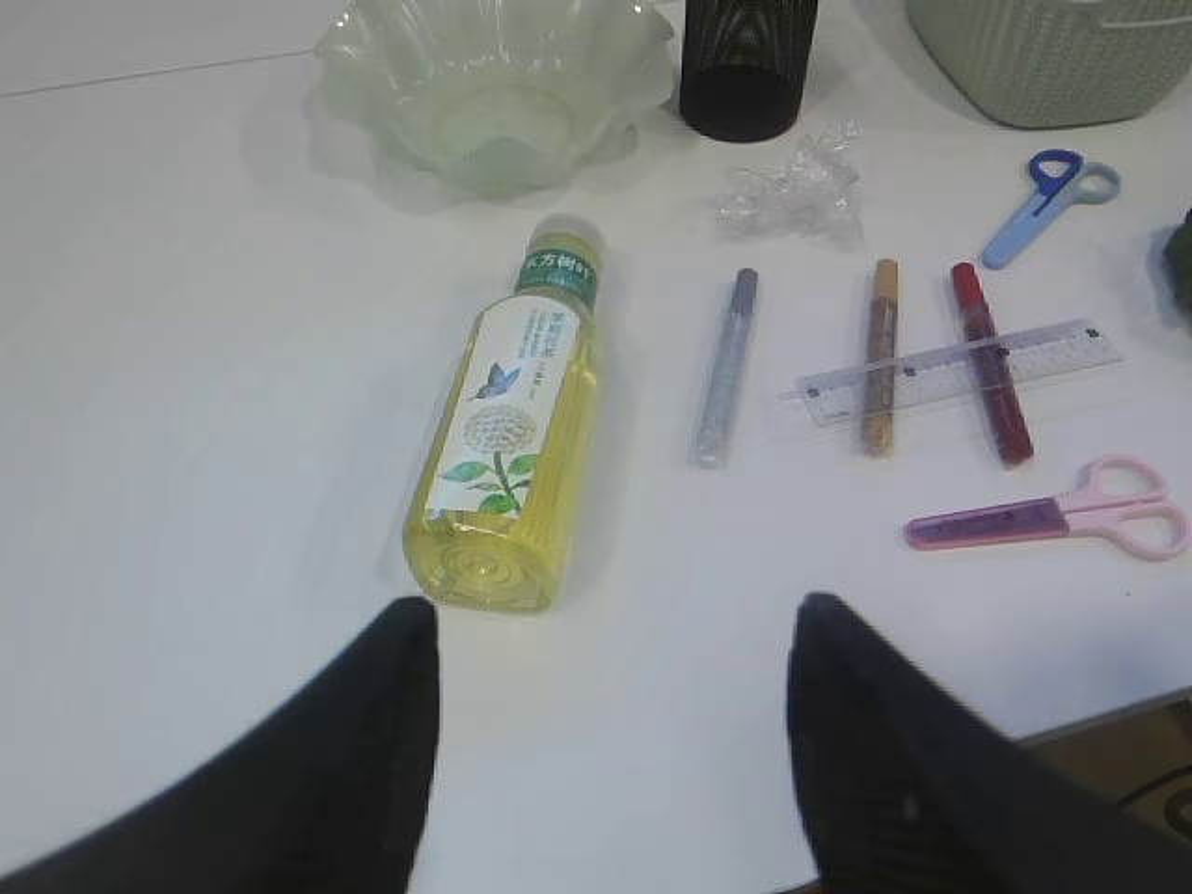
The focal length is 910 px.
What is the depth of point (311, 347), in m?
0.486
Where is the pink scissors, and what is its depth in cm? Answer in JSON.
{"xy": [1090, 511], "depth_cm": 41.2}
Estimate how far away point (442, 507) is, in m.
0.351
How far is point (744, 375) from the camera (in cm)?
46.9
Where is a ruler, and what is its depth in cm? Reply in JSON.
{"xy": [928, 377], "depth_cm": 45.7}
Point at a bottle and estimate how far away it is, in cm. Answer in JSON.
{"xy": [487, 539], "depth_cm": 34.7}
